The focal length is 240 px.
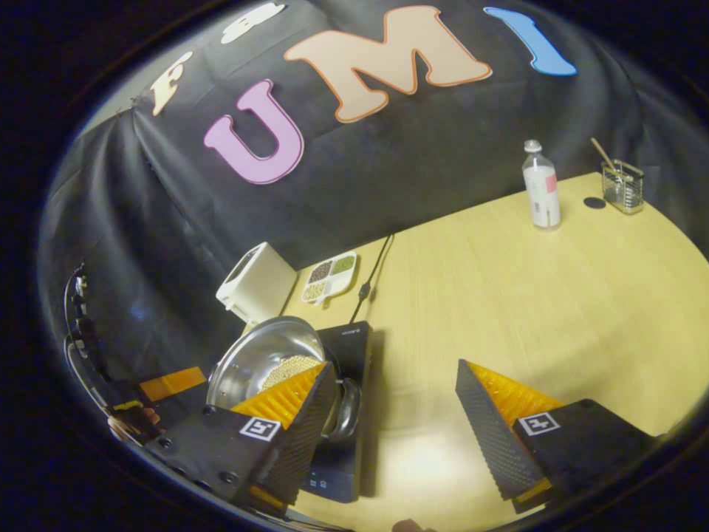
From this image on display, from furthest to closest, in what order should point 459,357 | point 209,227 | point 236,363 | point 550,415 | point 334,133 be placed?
point 209,227, point 334,133, point 236,363, point 459,357, point 550,415

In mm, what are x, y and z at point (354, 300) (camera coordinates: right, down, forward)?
(-2, 82, 498)

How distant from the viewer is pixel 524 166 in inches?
12.18

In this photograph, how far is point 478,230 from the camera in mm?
463

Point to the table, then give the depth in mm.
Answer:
(548, 295), 252 mm

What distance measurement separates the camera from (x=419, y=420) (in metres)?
0.224

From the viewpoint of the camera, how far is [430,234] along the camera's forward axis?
1.806ft

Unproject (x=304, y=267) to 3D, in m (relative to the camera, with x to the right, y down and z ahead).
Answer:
(-0.171, 0.004, 0.798)

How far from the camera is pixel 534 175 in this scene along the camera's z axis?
0.968 ft

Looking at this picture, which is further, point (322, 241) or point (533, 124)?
point (322, 241)

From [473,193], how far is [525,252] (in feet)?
0.823

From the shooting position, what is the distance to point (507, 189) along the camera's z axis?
48.3 centimetres

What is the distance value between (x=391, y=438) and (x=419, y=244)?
1.509 feet

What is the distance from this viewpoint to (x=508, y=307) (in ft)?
0.932

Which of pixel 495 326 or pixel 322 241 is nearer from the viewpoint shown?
pixel 495 326

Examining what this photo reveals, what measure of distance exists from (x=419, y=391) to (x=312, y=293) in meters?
0.391

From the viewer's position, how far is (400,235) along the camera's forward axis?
2.046ft

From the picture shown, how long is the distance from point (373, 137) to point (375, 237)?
0.313 meters
